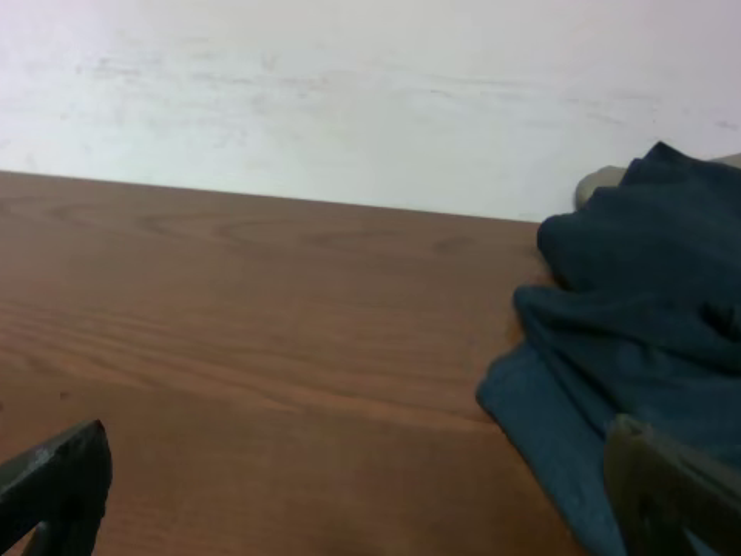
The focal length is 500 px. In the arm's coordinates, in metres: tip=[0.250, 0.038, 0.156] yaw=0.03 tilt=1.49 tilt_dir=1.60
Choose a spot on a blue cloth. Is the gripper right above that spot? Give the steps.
Blue cloth: pixel (687, 334)
Going straight down, the gripper lands: below the picture
Error right in the picture ≈ 0.203 m
Error up in the picture ≈ 0.180 m
Picture right, in the arm's axes = (cos(yaw), sin(yaw)) = (cos(0.03), sin(0.03)) = (1.000, 0.030)
Picture up, in the arm's axes = (-sin(yaw), cos(yaw)) = (-0.030, 1.000)
Move = error right × picture right + error up × picture up = 0.203 × (1.000, 0.030) + 0.180 × (-0.030, 1.000) = (0.198, 0.186) m
New position = tip + move = (0.250, 0.038) + (0.198, 0.186) = (0.448, 0.224) m
Length of the move = √(0.198² + 0.186²) = 0.272 m
Lined up (within 0.02 m)? 0.272 ≥ 0.02, so no
